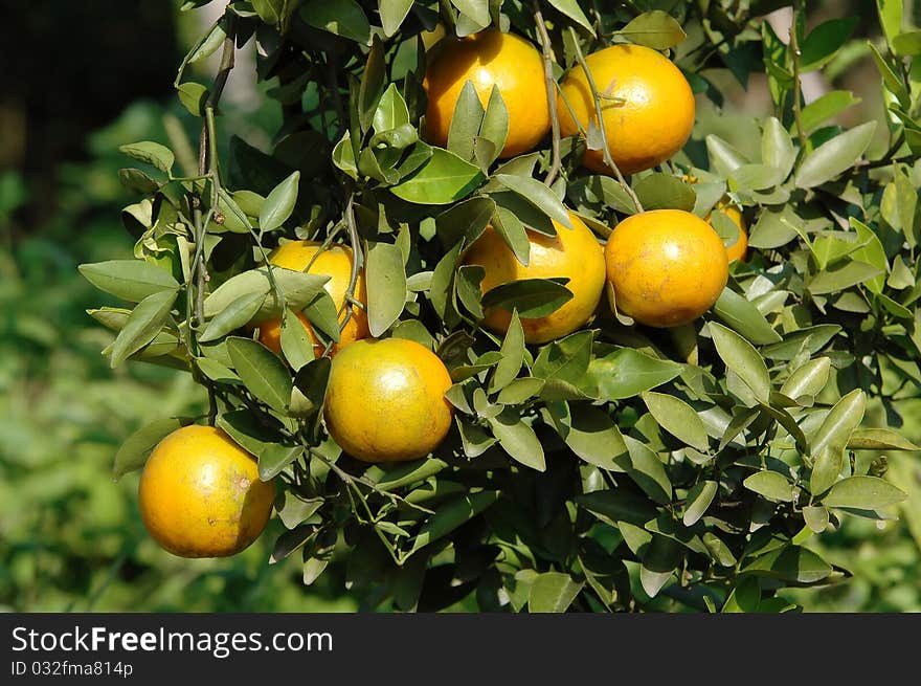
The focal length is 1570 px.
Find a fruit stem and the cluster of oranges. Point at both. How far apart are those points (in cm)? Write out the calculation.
Fruit stem: pixel (601, 125), depth ~ 81.3 cm
Cluster of oranges: pixel (417, 378), depth ~ 76.2 cm
Offset in the image plane ~ 16.0 cm
Depth offset = 81.3 - 76.2 = 5.1 cm
Total distance = sqrt(offset in the image plane**2 + depth offset**2) = sqrt(16.0**2 + 5.1**2) = 16.8 cm
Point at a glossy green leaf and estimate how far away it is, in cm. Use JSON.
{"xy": [384, 286], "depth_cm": 77.5}
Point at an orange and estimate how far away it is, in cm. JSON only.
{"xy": [544, 264], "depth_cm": 78.3}
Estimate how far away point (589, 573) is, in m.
0.91
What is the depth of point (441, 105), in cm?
82.2
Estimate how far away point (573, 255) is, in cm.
78.9
